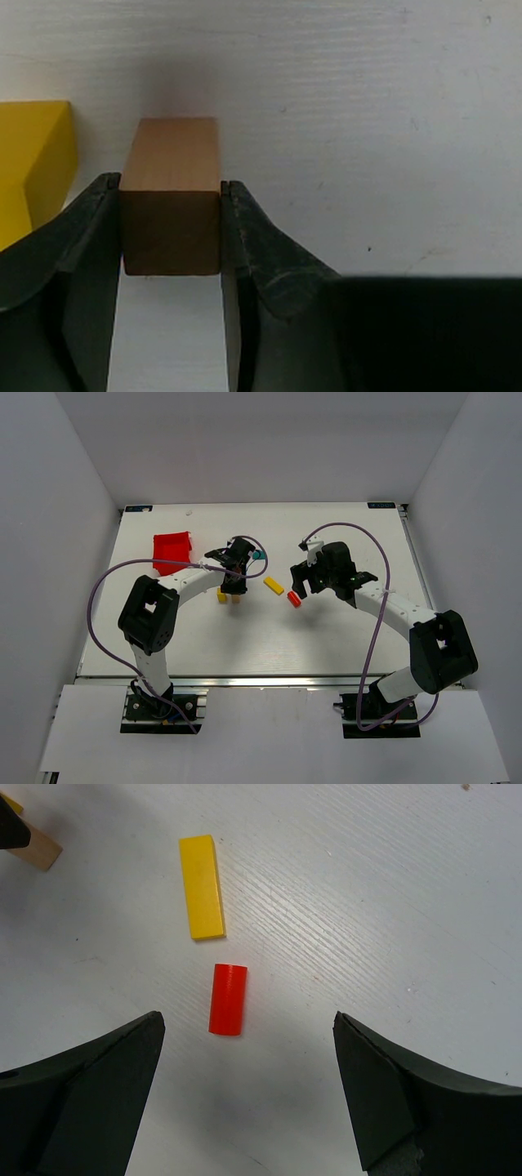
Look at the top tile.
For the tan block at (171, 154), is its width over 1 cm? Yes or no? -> Yes.
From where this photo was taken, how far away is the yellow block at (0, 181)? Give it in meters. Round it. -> Close to 0.13 m.
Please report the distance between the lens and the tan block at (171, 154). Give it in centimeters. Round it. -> Roughly 15 cm.
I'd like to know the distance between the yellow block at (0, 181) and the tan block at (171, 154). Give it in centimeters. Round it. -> Looks like 4 cm.
